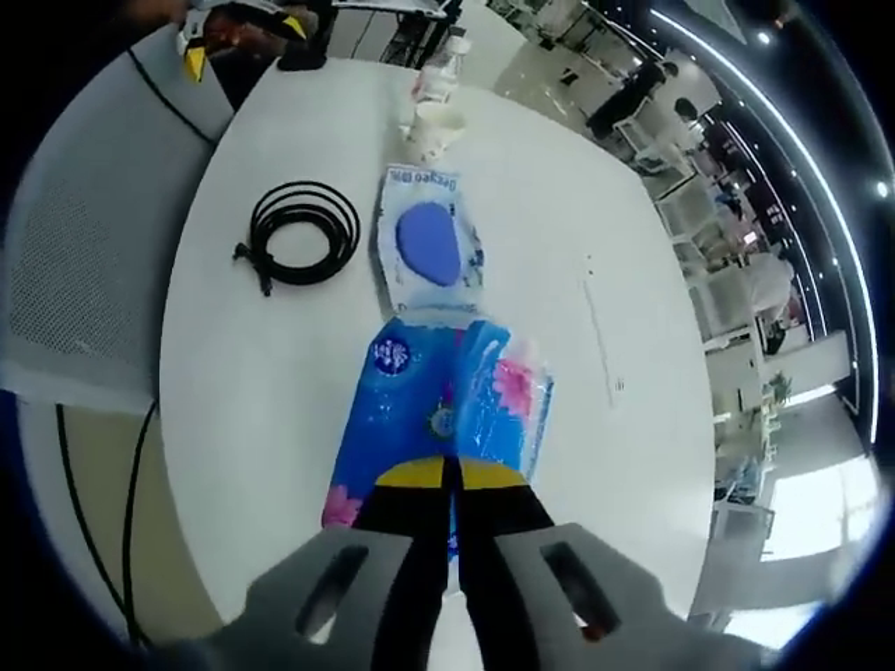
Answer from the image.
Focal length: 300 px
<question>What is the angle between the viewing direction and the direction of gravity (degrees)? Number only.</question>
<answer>29</answer>
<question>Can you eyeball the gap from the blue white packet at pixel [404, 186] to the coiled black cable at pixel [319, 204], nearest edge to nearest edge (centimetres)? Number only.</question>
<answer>1.8</answer>
